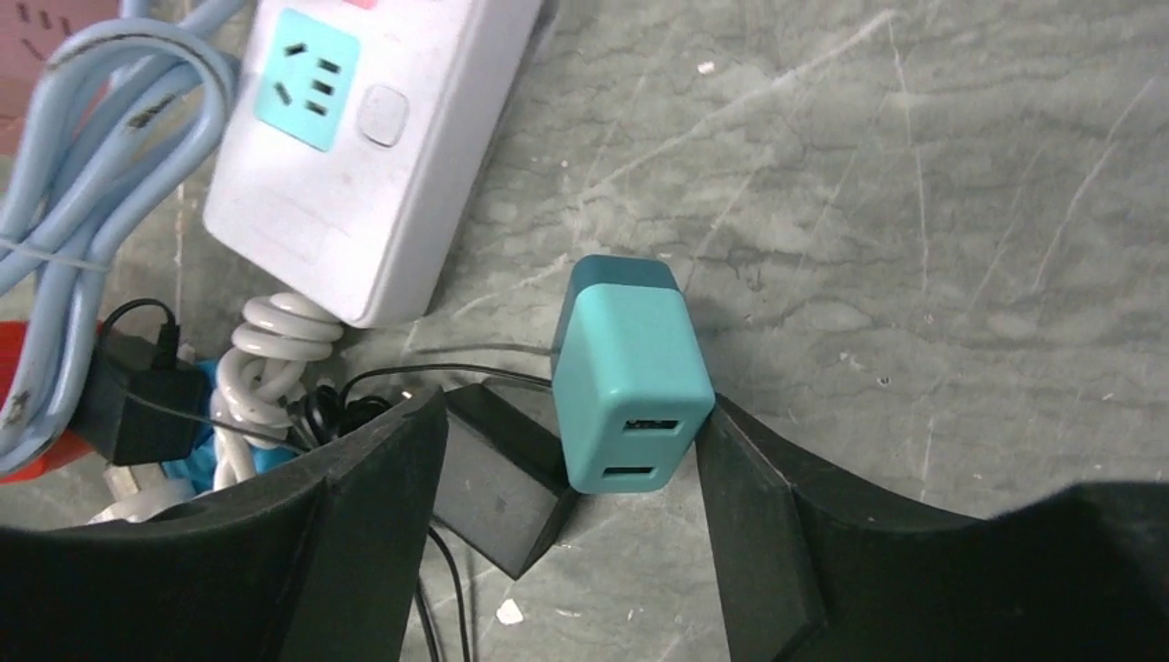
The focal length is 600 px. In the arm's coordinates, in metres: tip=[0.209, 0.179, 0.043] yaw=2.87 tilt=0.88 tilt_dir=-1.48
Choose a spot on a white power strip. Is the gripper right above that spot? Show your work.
White power strip: at (375, 76)
Spot straight below the gripper: (572, 403)
Offset right in the picture ~ -0.060 m
Offset up in the picture ~ 0.088 m
Picture right, in the arm's axes = (cos(yaw), sin(yaw)) = (cos(2.87), sin(2.87)) = (-0.963, 0.268)
Picture up, in the arm's axes = (-sin(yaw), cos(yaw)) = (-0.268, -0.963)
Move = offset right * picture right + offset up * picture up = -0.060 * (-0.963, 0.268) + 0.088 * (-0.268, -0.963) = (0.034, -0.101) m
Goal = tip + move = (0.209, 0.179) + (0.034, -0.101) = (0.243, 0.078) m
Length of the move = sqrt(0.034**2 + (-0.101)**2) = 0.107 m
Lined up (within 0.02 m)? 0.107 >= 0.02, so no
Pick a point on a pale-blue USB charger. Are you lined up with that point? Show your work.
Pale-blue USB charger: at (630, 379)
Spot straight below the gripper: (572, 403)
Offset right in the picture ~ 0.023 m
Offset up in the picture ~ 0.011 m
Picture right, in the arm's axes = (cos(yaw), sin(yaw)) = (cos(2.87), sin(2.87)) = (-0.963, 0.268)
Picture up, in the arm's axes = (-sin(yaw), cos(yaw)) = (-0.268, -0.963)
Move = offset right * picture right + offset up * picture up = 0.023 * (-0.963, 0.268) + 0.011 * (-0.268, -0.963) = (-0.025, -0.004) m
Goal = tip + move = (0.209, 0.179) + (-0.025, -0.004) = (0.184, 0.175) m
Length of the move = sqrt((-0.025)**2 + (-0.004)**2) = 0.025 m
Lined up (within 0.02 m)? 0.025 >= 0.02, so no
